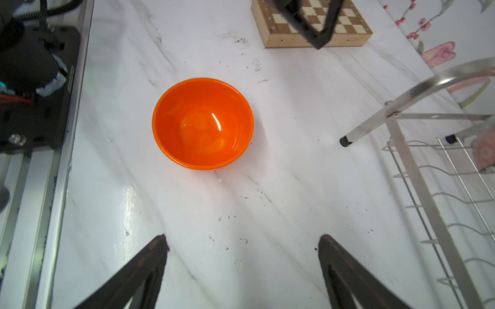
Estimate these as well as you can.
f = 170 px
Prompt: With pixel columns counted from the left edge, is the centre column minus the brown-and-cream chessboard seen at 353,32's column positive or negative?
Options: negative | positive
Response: negative

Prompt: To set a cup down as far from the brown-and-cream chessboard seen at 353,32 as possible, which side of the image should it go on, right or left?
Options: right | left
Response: left

